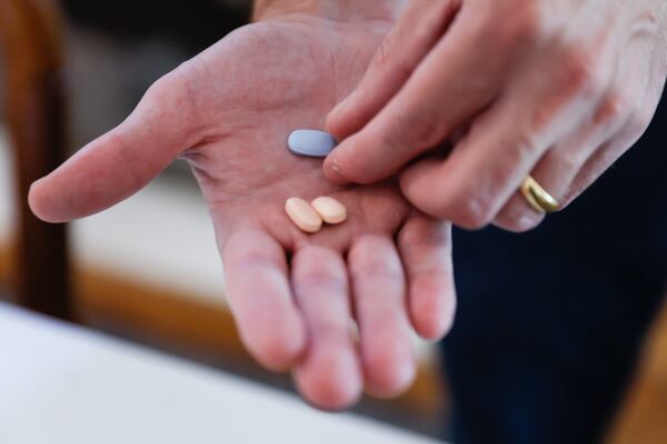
Query: From this vantage point, how far off is the blue oval pill located at (311, 143)? Roughly is fine. Write numbers in words.
Result: forty-three centimetres
Query: What's the camera depth reading for the spot at pixel (553, 141)? Roughly is fine. Write numbers in words.
Result: thirty-eight centimetres
Query: How far away from the viewer does the gold wedding ring located at (538, 197) sit? Roughly is fine. Write numbers in words.
Result: thirty-nine centimetres
